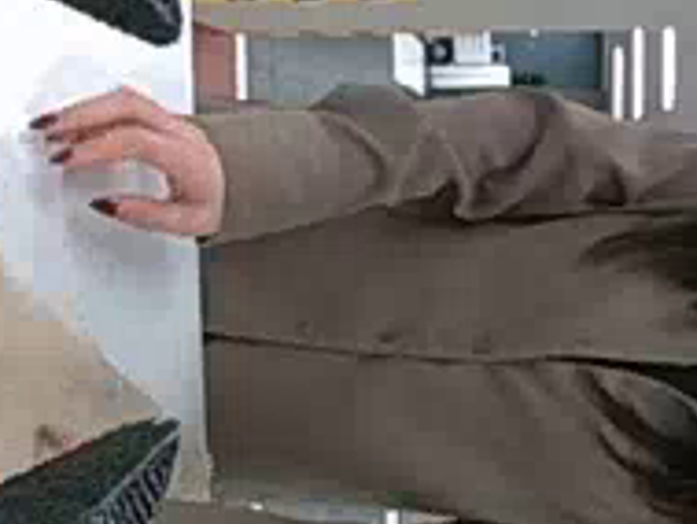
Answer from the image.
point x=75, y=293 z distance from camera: 0.54 m
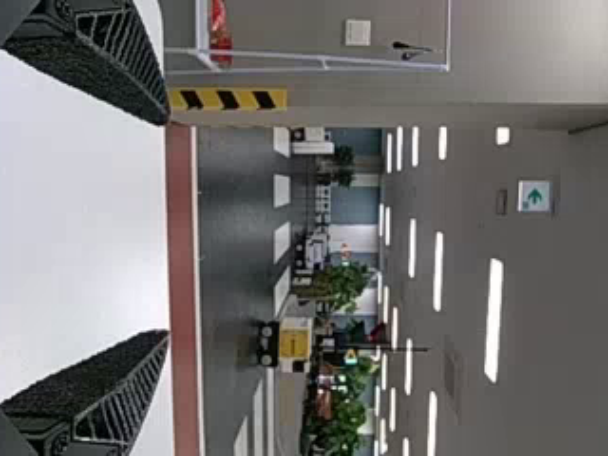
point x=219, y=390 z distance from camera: 3.89 m
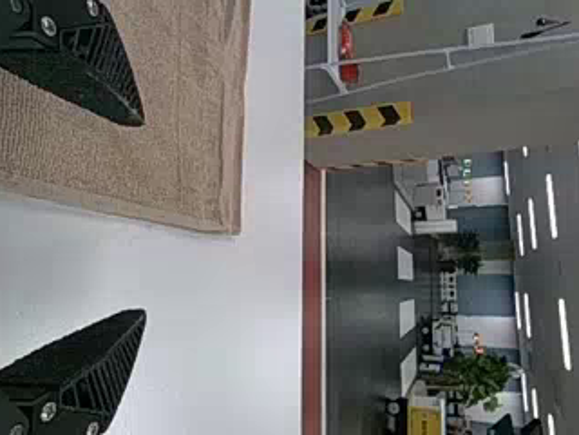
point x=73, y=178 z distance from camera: 0.24 m
